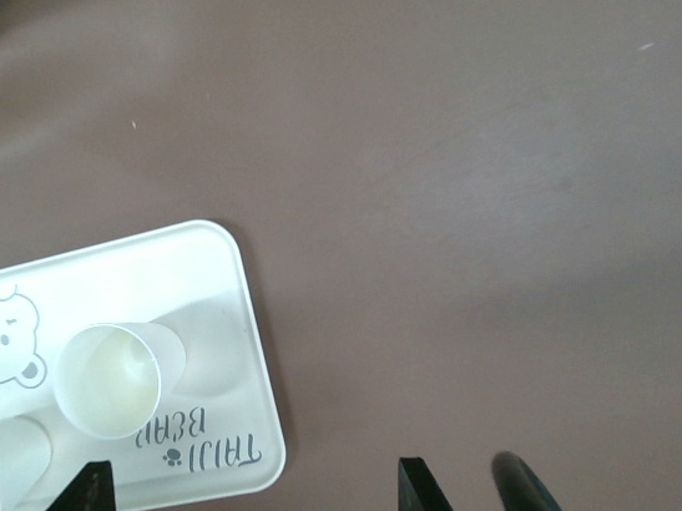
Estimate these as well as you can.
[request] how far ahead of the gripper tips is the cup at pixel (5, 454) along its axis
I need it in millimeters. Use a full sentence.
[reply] Counting only the direction the gripper points, the cup at pixel (5, 454) is ahead of the jaw tips by 191 millimeters.
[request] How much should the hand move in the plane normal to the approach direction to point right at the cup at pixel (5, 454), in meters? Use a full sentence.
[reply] In the gripper's frame, pointing the fingers straight at the cup at pixel (5, 454) calls for a shift of 0.20 meters left and 0.09 meters down.
